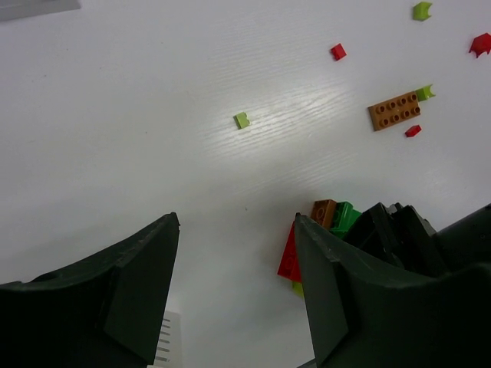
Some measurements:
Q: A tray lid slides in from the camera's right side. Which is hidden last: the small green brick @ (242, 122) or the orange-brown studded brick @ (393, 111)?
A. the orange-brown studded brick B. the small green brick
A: B
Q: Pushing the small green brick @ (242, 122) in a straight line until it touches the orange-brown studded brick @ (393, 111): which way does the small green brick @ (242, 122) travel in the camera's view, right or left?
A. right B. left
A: A
